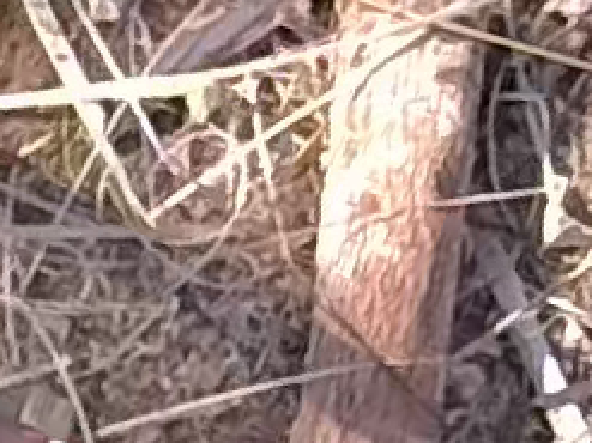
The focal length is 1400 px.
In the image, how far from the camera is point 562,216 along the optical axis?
780 mm

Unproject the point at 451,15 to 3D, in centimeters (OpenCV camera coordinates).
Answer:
(8.3, -10.9, 75.7)

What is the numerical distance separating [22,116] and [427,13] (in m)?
0.232

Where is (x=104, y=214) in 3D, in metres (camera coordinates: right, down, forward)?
(-0.104, -0.004, 0.761)

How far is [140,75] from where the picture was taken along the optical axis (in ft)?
2.538

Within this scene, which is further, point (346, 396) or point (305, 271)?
point (305, 271)

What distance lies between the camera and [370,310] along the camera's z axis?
707 millimetres

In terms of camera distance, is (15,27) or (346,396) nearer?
(346,396)

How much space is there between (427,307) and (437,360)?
0.098 ft

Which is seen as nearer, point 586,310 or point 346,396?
point 346,396

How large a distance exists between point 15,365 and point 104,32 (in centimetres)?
19.4

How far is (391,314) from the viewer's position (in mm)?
705

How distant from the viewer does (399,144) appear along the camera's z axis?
0.735 meters

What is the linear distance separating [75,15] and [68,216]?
120 millimetres

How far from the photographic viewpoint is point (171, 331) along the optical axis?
75.7 cm

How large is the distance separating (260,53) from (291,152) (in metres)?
0.057

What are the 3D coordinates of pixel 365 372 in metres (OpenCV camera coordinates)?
(0.035, 0.075, 0.696)

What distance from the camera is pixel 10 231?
764mm

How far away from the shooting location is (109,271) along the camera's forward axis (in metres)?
0.766

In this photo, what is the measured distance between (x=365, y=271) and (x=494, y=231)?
0.109 meters

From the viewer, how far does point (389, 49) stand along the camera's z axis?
0.749 meters
